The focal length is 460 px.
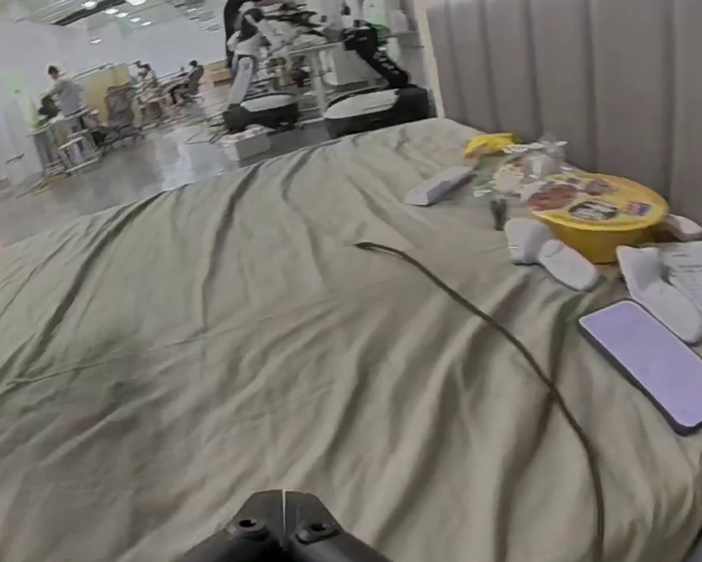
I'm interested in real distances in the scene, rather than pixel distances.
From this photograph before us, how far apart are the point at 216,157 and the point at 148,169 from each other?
892mm

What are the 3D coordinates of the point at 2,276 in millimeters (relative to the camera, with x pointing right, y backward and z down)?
(-807, -849, -19)

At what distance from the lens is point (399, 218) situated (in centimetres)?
69.5

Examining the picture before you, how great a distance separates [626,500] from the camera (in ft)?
0.837

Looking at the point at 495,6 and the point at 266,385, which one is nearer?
the point at 266,385

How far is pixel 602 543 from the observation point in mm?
238

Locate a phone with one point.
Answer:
[653, 360]

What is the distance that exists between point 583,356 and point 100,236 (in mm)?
950

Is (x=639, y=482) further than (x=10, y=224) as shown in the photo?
No

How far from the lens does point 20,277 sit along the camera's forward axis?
80.4 cm

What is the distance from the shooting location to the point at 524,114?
85.1 centimetres

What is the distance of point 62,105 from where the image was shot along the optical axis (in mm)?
5072

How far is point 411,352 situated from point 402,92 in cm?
276.7

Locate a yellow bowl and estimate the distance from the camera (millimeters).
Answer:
(602, 206), 510 millimeters

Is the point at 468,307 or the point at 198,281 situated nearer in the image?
the point at 468,307

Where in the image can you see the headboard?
[683,78]

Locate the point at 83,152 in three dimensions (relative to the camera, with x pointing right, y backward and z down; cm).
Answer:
(-347.2, -514.3, -175.6)

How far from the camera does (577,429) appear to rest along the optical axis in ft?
1.038

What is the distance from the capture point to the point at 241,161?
3.464 meters

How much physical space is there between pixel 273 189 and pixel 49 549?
79.0cm
